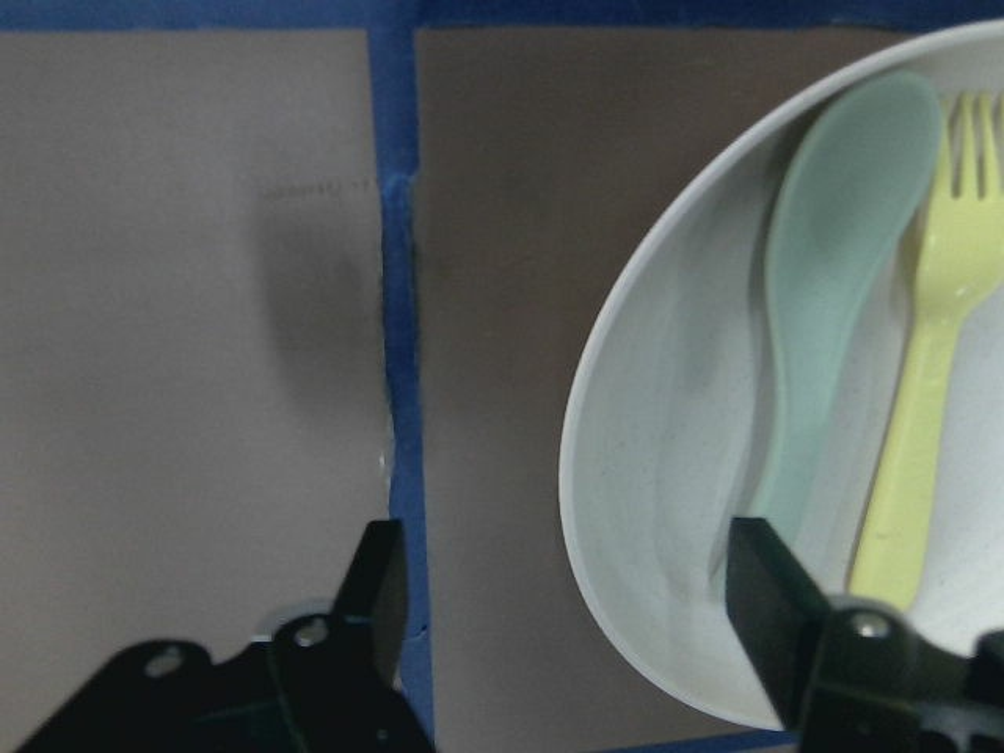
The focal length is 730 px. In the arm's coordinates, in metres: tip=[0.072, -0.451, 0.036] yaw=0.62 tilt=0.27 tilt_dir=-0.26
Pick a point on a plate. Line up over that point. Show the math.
Plate: at (667, 416)
Where the gripper would land: (530, 447)
Offset right in the picture ≈ 0.038 m
Offset up in the picture ≈ 0.006 m
Picture right, in the arm's axes = (cos(yaw), sin(yaw)) = (cos(0.62), sin(0.62)) = (0.814, 0.581)
Picture up, in the arm's axes = (-sin(yaw), cos(yaw)) = (-0.581, 0.814)
Move = offset right × picture right + offset up × picture up = 0.038 × (0.814, 0.581) + 0.006 × (-0.581, 0.814) = (0.027, 0.027) m
Goal = tip + move = (0.072, -0.451) + (0.027, 0.027) = (0.099, -0.424) m
Length of the move = √(0.027² + 0.027²) = 0.038 m
Already lined up (within 0.02 m)? 0.038 ≥ 0.02, so no
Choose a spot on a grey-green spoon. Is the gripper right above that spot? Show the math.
Grey-green spoon: at (863, 165)
Where the gripper would land: (530, 447)
Offset right in the picture ≈ 0.076 m
Offset up in the picture ≈ 0.074 m
Picture right, in the arm's axes = (cos(yaw), sin(yaw)) = (cos(0.62), sin(0.62)) = (0.814, 0.581)
Picture up, in the arm's axes = (-sin(yaw), cos(yaw)) = (-0.581, 0.814)
Move = offset right × picture right + offset up × picture up = 0.076 × (0.814, 0.581) + 0.074 × (-0.581, 0.814) = (0.019, 0.104) m
Goal = tip + move = (0.072, -0.451) + (0.019, 0.104) = (0.091, -0.347) m
Length of the move = √(0.019² + 0.104²) = 0.106 m
Lined up (within 0.02 m)? 0.106 ≥ 0.02, so no
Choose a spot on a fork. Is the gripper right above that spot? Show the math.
Fork: at (960, 259)
Where the gripper would land: (530, 447)
Offset right in the picture ≈ 0.103 m
Offset up in the picture ≈ 0.052 m
Picture right, in the arm's axes = (cos(yaw), sin(yaw)) = (cos(0.62), sin(0.62)) = (0.814, 0.581)
Picture up, in the arm's axes = (-sin(yaw), cos(yaw)) = (-0.581, 0.814)
Move = offset right × picture right + offset up × picture up = 0.103 × (0.814, 0.581) + 0.052 × (-0.581, 0.814) = (0.054, 0.102) m
Goal = tip + move = (0.072, -0.451) + (0.054, 0.102) = (0.126, -0.349) m
Length of the move = √(0.054² + 0.102²) = 0.115 m
Lined up (within 0.02 m)? 0.115 ≥ 0.02, so no
